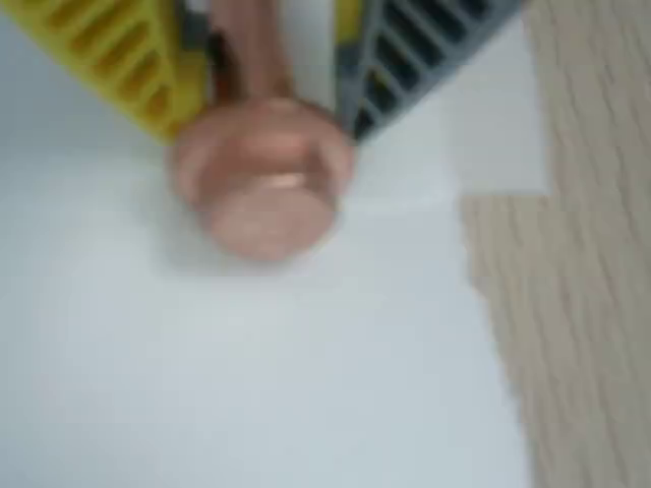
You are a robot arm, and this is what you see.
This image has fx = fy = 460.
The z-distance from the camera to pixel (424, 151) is 12.1cm.
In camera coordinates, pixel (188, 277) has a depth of 13.2cm.
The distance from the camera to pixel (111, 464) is 15.5cm.
